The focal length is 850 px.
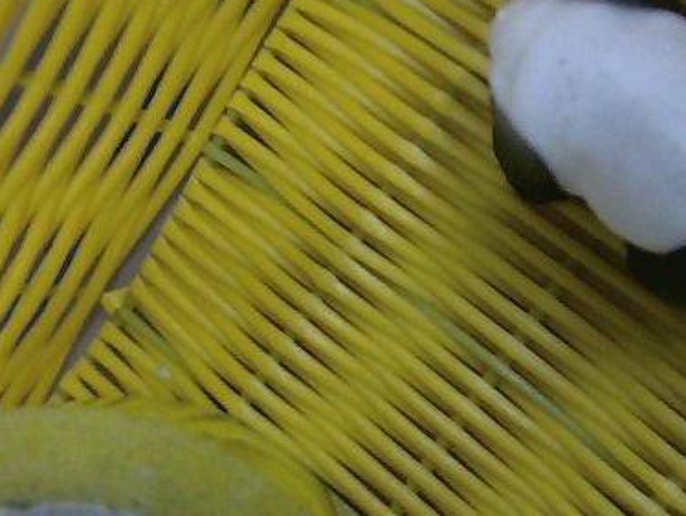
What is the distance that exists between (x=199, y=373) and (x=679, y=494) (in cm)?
9.7

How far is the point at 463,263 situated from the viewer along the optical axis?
16.6 cm

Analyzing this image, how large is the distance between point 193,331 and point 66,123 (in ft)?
0.169

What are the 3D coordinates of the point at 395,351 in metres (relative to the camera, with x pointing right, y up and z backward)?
(0.010, -0.019, -0.170)

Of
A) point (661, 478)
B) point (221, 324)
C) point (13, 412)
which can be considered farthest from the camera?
point (221, 324)

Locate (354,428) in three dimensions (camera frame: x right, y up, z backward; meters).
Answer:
(0.002, -0.035, -0.174)

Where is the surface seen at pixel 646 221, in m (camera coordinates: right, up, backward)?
(0.042, 0.005, -0.118)

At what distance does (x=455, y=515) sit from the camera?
170 mm

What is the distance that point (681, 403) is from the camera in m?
0.158

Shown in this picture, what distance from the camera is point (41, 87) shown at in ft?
0.479

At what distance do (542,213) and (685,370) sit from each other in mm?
38

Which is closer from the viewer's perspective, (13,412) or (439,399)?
(13,412)

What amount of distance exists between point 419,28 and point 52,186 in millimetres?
77

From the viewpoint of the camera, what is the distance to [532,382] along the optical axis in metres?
0.167

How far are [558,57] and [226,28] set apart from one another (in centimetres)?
7.0

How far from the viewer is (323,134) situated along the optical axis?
170mm

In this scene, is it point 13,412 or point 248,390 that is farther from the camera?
point 248,390

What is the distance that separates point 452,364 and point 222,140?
66 millimetres

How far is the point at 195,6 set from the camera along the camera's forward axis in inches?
6.16

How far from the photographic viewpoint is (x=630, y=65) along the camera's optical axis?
0.117m

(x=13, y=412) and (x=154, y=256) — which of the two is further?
(x=154, y=256)

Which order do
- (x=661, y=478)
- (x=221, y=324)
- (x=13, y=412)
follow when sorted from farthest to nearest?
(x=221, y=324)
(x=661, y=478)
(x=13, y=412)

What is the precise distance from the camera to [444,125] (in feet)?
0.542
